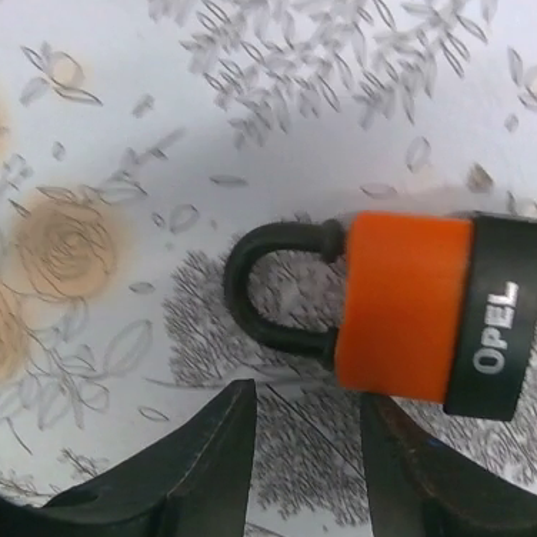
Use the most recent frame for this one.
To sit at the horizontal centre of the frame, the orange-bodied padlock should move left.
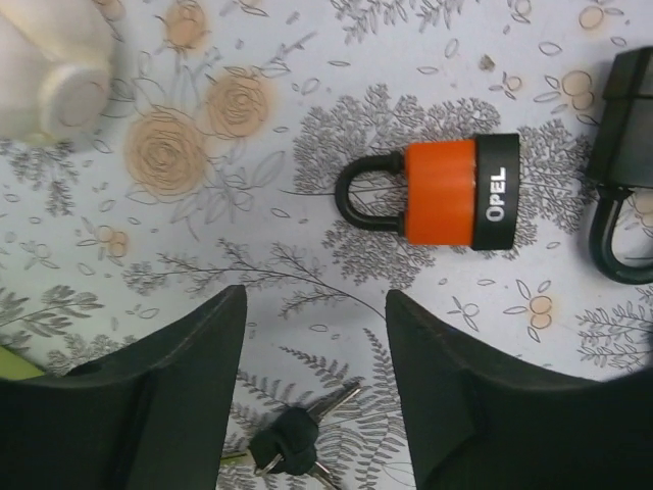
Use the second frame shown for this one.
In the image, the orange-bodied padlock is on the right.
